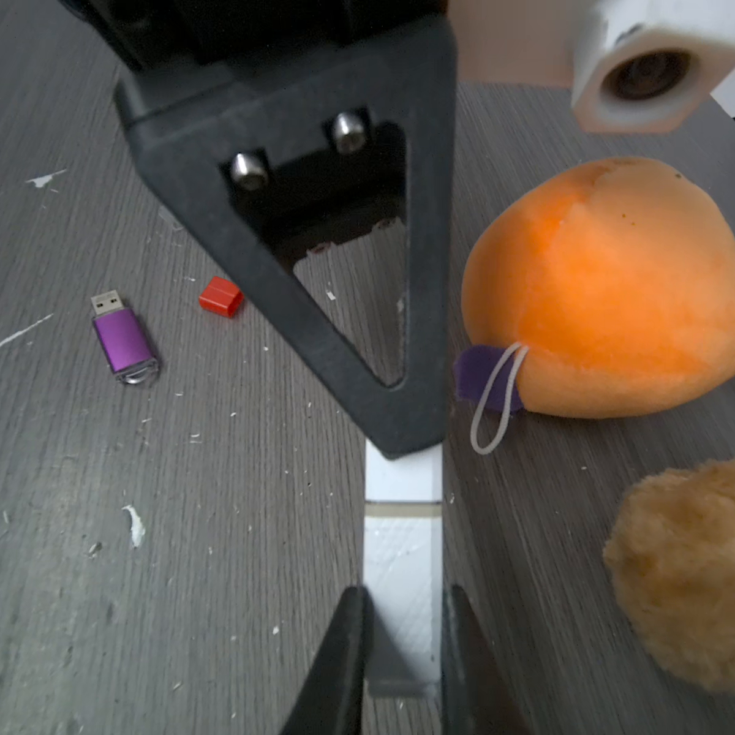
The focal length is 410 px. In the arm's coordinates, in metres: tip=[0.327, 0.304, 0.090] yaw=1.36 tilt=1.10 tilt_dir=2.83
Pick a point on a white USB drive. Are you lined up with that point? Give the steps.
White USB drive: pixel (402, 554)
Spot straight below the gripper: (410, 605)
Error right in the picture ≈ -0.005 m
Error up in the picture ≈ 0.007 m
Picture right, in the arm's axes = (cos(yaw), sin(yaw)) = (cos(1.36), sin(1.36)) = (0.209, 0.978)
Picture up, in the arm's axes = (-sin(yaw), cos(yaw)) = (-0.978, 0.209)
Move = error right × picture right + error up × picture up = -0.005 × (0.209, 0.978) + 0.007 × (-0.978, 0.209) = (-0.008, -0.003) m
New position = tip + move = (0.327, 0.304) + (-0.008, -0.003) = (0.319, 0.301) m
Distance to move = √((-0.008)² + (-0.003)²) = 0.009 m
Lined up (within 0.02 m)? 0.009 < 0.02, so yes
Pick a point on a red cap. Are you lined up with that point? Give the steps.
Red cap: pixel (220, 297)
Spot straight below the gripper: (410, 605)
Error right in the picture ≈ -0.086 m
Error up in the picture ≈ 0.135 m
Picture right, in the arm's axes = (cos(yaw), sin(yaw)) = (cos(1.36), sin(1.36)) = (0.209, 0.978)
Picture up, in the arm's axes = (-sin(yaw), cos(yaw)) = (-0.978, 0.209)
Move = error right × picture right + error up × picture up = -0.086 × (0.209, 0.978) + 0.135 × (-0.978, 0.209) = (-0.150, -0.056) m
New position = tip + move = (0.327, 0.304) + (-0.150, -0.056) = (0.177, 0.248) m
Distance to move = √((-0.150)² + (-0.056)²) = 0.160 m
Lined up (within 0.02 m)? 0.160 ≥ 0.02, so no
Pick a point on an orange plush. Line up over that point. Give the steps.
Orange plush: pixel (605, 286)
Spot straight below the gripper: (410, 605)
Error right in the picture ≈ 0.065 m
Error up in the picture ≈ 0.092 m
Picture right, in the arm's axes = (cos(yaw), sin(yaw)) = (cos(1.36), sin(1.36)) = (0.209, 0.978)
Picture up, in the arm's axes = (-sin(yaw), cos(yaw)) = (-0.978, 0.209)
Move = error right × picture right + error up × picture up = 0.065 × (0.209, 0.978) + 0.092 × (-0.978, 0.209) = (-0.076, 0.083) m
New position = tip + move = (0.327, 0.304) + (-0.076, 0.083) = (0.251, 0.387) m
Distance to move = √((-0.076)² + 0.083²) = 0.113 m
Lined up to begin with (within 0.02 m)? 0.113 ≥ 0.02, so no
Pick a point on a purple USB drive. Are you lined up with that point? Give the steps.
Purple USB drive: pixel (124, 340)
Spot straight below the gripper: (410, 605)
Error right in the picture ≈ -0.122 m
Error up in the picture ≈ 0.105 m
Picture right, in the arm's axes = (cos(yaw), sin(yaw)) = (cos(1.36), sin(1.36)) = (0.209, 0.978)
Picture up, in the arm's axes = (-sin(yaw), cos(yaw)) = (-0.978, 0.209)
Move = error right × picture right + error up × picture up = -0.122 × (0.209, 0.978) + 0.105 × (-0.978, 0.209) = (-0.128, -0.097) m
New position = tip + move = (0.327, 0.304) + (-0.128, -0.097) = (0.199, 0.207) m
Distance to move = √((-0.128)² + (-0.097)²) = 0.161 m
Lined up (within 0.02 m)? 0.161 ≥ 0.02, so no
